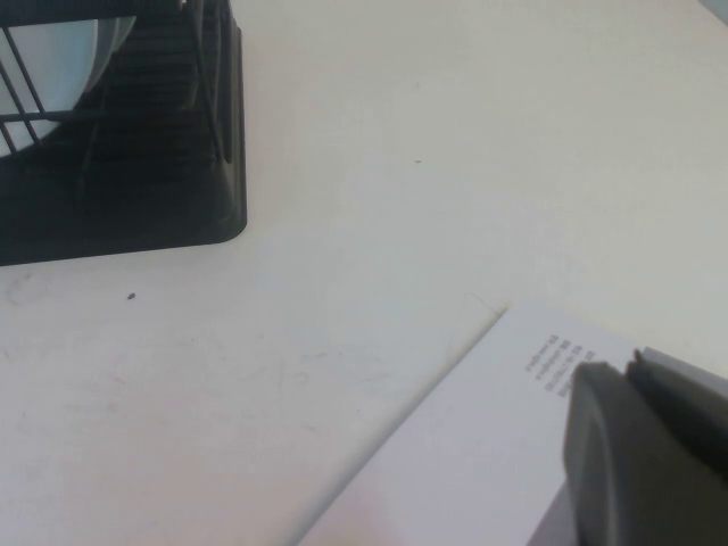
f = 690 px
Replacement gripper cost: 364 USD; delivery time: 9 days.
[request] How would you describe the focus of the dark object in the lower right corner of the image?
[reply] Somewhat blurred
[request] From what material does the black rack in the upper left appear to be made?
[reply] The black rack appears to be made of plastic.
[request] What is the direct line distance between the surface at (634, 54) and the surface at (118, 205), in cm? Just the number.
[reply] 37.0
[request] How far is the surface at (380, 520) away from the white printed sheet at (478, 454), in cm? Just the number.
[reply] 4.5
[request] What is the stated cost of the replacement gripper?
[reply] 364 USD
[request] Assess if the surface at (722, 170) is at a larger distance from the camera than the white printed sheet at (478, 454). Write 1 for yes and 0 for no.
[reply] 1
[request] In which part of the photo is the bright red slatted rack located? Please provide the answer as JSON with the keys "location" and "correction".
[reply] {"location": "upper left", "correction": "The slatted rack is black, not bright red."}
